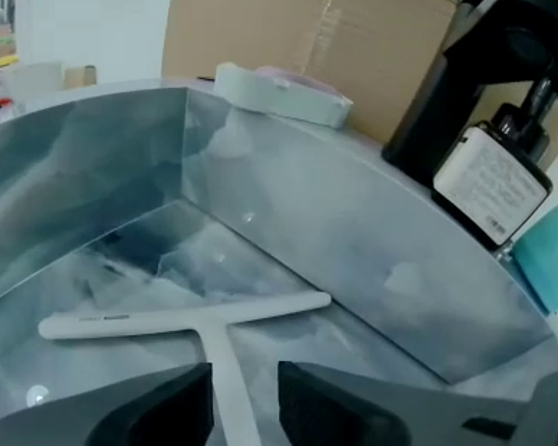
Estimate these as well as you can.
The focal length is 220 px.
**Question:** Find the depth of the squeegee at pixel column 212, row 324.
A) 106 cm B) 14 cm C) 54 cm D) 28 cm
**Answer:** B

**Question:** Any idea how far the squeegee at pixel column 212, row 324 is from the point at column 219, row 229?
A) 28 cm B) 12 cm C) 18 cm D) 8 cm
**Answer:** B

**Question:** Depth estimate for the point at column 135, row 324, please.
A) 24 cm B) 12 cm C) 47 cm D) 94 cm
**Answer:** B

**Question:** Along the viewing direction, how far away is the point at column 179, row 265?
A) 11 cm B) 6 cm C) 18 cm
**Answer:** C

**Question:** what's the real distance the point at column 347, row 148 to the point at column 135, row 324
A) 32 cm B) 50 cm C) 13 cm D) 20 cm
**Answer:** D

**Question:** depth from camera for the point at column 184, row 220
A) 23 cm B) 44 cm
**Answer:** A

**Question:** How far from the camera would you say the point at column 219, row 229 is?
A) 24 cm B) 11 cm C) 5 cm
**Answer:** A

